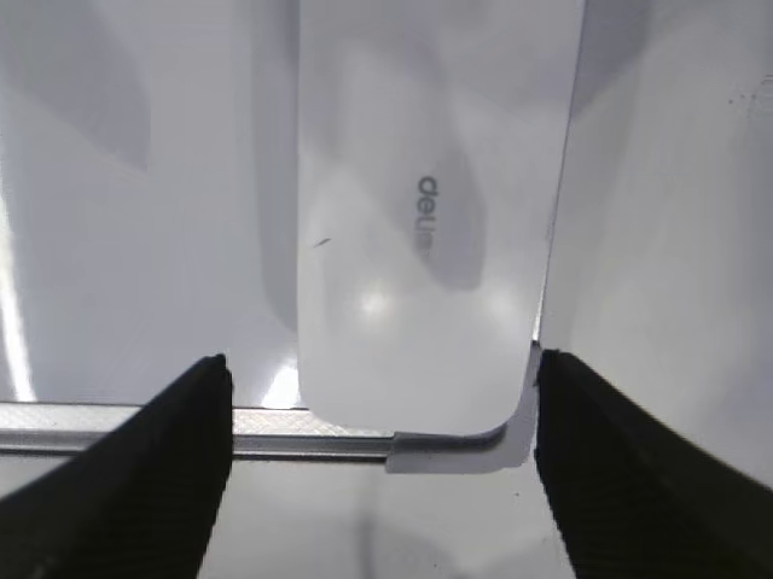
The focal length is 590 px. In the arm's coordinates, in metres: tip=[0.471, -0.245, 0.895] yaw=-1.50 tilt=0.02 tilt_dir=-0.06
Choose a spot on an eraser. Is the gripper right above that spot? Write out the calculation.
Eraser: pixel (428, 217)
Where the gripper would land: (380, 303)
Offset right in the picture ~ 0.012 m
Offset up in the picture ~ 0.024 m
Picture right, in the arm's axes = (cos(yaw), sin(yaw)) = (cos(-1.50), sin(-1.50)) = (0.071, -0.997)
Picture up, in the arm's axes = (-sin(yaw), cos(yaw)) = (0.997, 0.071)
Move = offset right * picture right + offset up * picture up = 0.012 * (0.071, -0.997) + 0.024 * (0.997, 0.071) = (0.025, -0.010) m
Target = tip + move = (0.471, -0.245) + (0.025, -0.010) = (0.496, -0.255) m
Distance to move = sqrt(0.025**2 + (-0.010)**2) = 0.027 m
Lined up (within 0.02 m)? 0.027 >= 0.02, so no
